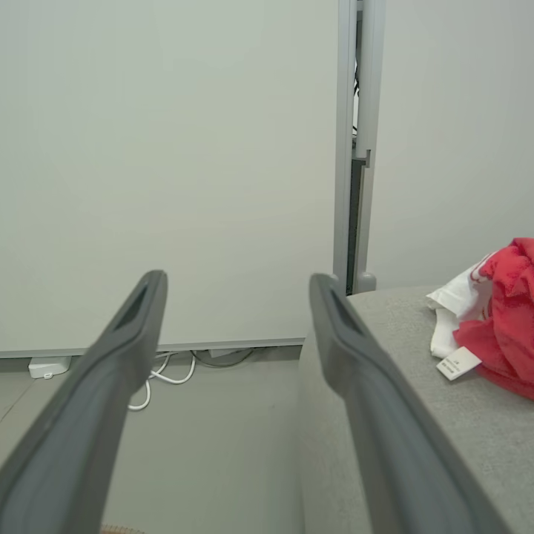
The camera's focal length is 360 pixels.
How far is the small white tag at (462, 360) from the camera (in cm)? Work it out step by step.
Real size: about 3.2 cm
Opposite edges: (443, 374), (473, 353)
Size in pixels = sqrt((473 - 443)^2 + (374 - 353)^2) = 37 px
Depth = focal length * real size / size in pixels = 360 * 3.2 / 37 = 31.1 cm
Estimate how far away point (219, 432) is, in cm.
73.0
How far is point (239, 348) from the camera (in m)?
0.884
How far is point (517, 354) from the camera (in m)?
0.260
